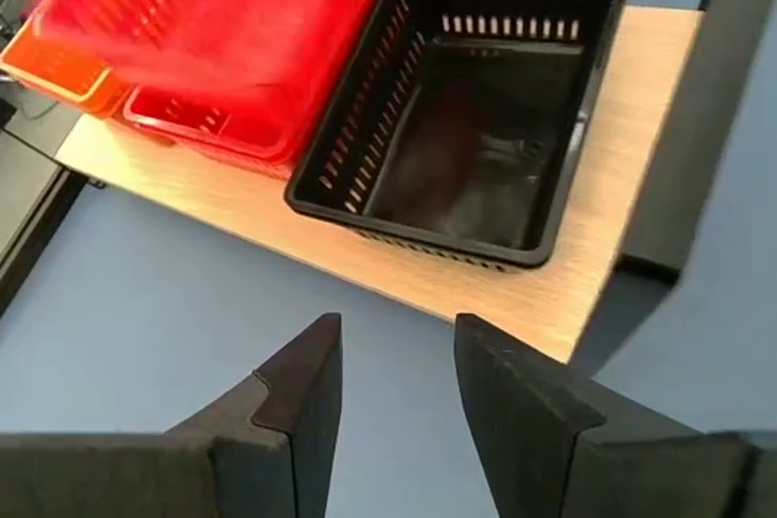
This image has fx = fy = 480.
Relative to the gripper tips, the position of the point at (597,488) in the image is lower.
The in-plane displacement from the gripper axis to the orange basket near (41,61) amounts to 231 mm left and 72 mm up.
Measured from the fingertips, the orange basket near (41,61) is 356 mm away.
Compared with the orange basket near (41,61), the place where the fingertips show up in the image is lower.
